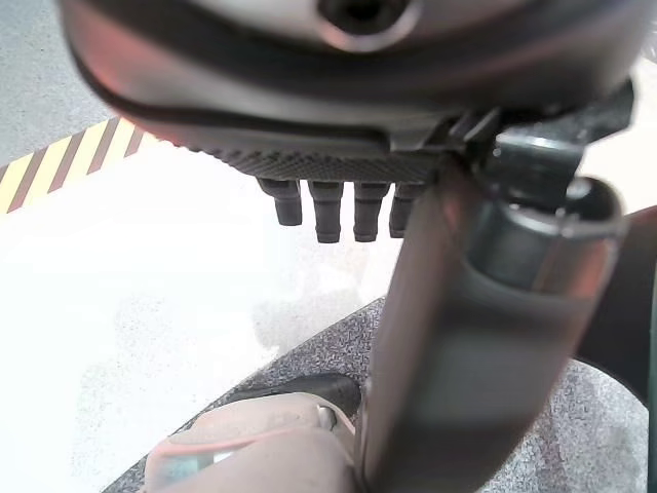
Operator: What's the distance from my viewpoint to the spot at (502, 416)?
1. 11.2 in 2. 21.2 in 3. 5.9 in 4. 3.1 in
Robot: 4. 3.1 in
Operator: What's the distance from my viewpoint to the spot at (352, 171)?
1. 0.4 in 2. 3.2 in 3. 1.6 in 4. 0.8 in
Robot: 2. 3.2 in
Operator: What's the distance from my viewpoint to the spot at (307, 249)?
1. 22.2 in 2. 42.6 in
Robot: 1. 22.2 in
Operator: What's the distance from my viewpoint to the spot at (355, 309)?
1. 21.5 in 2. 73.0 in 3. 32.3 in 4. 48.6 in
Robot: 1. 21.5 in
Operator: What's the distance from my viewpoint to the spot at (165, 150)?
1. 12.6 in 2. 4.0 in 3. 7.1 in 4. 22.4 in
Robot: 4. 22.4 in
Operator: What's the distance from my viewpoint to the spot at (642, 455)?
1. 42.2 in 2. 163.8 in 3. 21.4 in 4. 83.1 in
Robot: 3. 21.4 in
